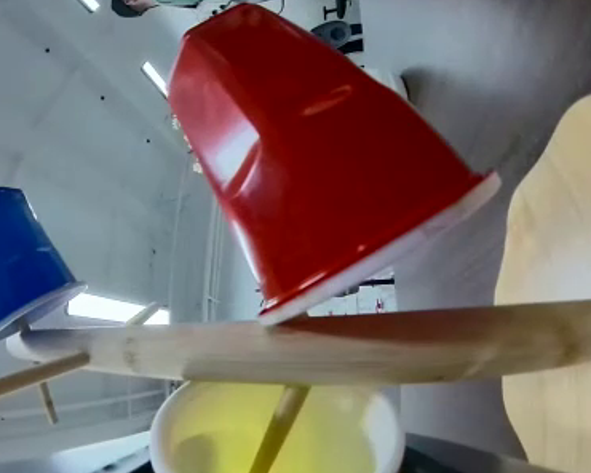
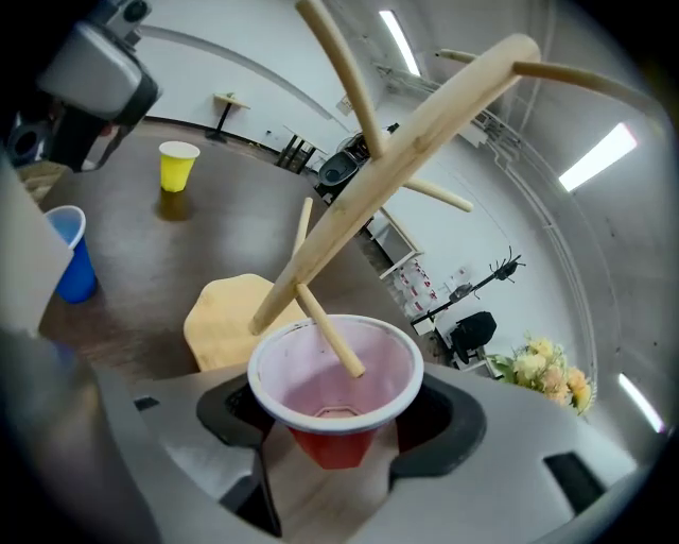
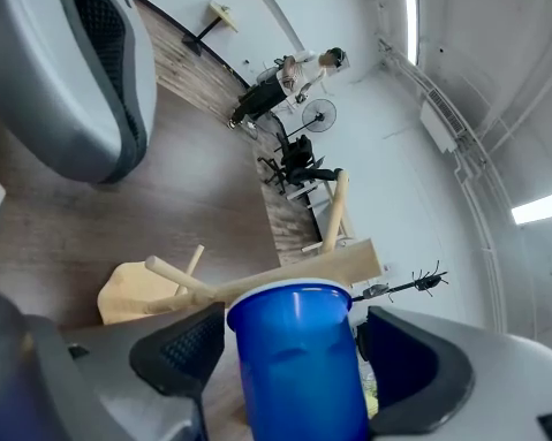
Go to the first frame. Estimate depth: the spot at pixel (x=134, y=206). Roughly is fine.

3.1 metres.

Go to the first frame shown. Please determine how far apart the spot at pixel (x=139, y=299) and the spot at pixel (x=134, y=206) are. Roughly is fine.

1.3 metres.

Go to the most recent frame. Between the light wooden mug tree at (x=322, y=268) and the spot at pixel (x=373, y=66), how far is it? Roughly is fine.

4.8 metres.

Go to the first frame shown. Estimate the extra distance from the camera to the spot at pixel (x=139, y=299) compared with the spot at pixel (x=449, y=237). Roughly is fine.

2.5 metres.

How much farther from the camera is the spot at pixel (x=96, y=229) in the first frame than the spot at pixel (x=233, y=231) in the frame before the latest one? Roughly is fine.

2.2 metres.

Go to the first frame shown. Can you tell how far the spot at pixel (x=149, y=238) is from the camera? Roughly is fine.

3.2 metres.

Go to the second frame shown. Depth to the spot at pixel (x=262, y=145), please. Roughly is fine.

2.6 metres.

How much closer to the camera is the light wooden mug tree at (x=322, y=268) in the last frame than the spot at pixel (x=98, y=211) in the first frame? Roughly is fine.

2.4 metres.

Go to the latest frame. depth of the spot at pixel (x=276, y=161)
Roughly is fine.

3.0 metres.

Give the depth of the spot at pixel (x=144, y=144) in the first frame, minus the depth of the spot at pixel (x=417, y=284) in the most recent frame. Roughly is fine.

1.9 metres.

